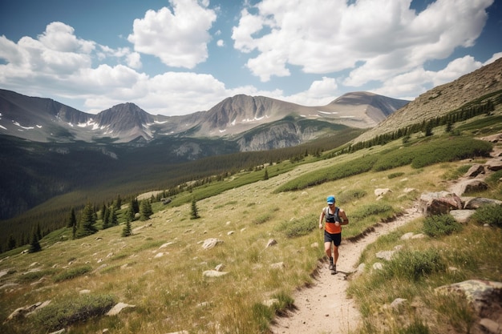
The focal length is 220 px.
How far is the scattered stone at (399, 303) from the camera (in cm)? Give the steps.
Edges: (392, 308), (404, 298)
Actual size ≈ 36.0 cm
Size in pixels = √((404 − 392)² + (308 − 298)²) = 16 px
Distance from the camera = focal length × actual size ÷ size in pixels = 220 × 36.0 ÷ 16 = 495.0 cm
